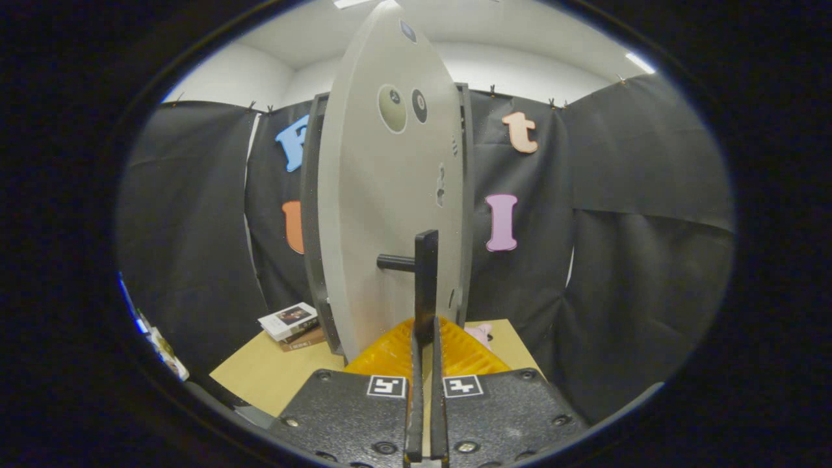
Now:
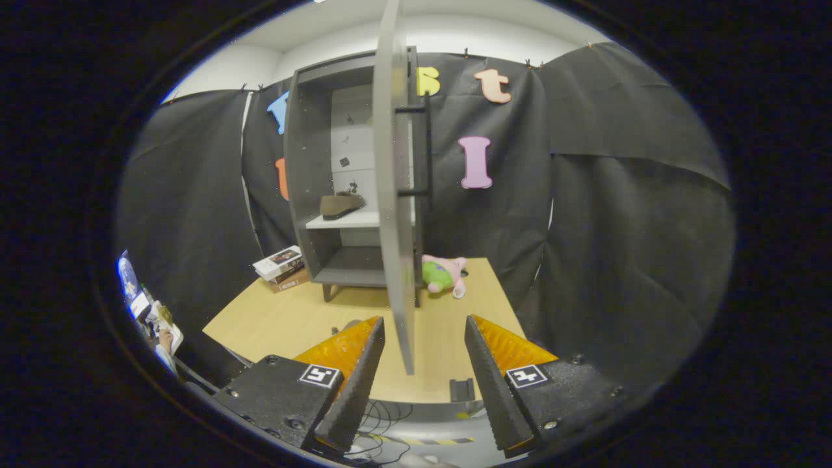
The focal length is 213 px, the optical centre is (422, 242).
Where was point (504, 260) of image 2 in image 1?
[521, 317]
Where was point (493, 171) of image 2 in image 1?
[518, 232]
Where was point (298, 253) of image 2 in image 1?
[309, 313]
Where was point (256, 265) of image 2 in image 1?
[262, 321]
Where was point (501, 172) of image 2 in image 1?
[525, 232]
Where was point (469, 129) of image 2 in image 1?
[496, 183]
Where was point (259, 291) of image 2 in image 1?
[267, 347]
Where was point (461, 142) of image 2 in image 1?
[489, 200]
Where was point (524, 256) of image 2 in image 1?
[541, 312]
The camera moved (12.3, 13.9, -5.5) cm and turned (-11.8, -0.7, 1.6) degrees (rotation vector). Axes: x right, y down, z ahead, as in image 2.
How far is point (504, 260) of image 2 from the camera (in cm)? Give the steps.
In image 1: (521, 317)
Lens distortion: too large to triangulate
Depth ~ 125.2 cm
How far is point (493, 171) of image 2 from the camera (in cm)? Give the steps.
In image 1: (518, 232)
Lens distortion: too large to triangulate
Depth ~ 103.8 cm
